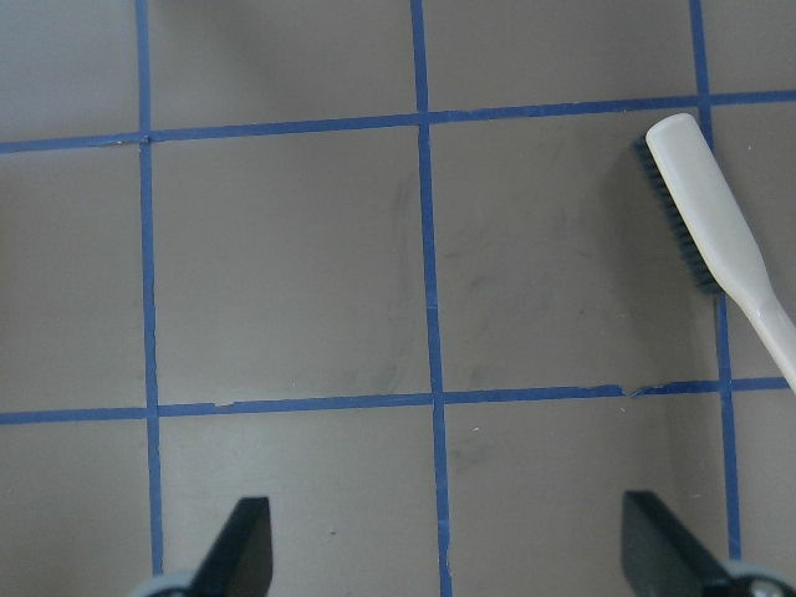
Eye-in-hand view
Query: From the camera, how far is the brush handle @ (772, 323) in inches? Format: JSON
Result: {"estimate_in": 16.5}
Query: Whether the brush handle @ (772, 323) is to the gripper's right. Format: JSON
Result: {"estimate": true}
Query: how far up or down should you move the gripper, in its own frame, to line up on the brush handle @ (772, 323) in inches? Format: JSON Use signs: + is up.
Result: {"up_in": 0.6}
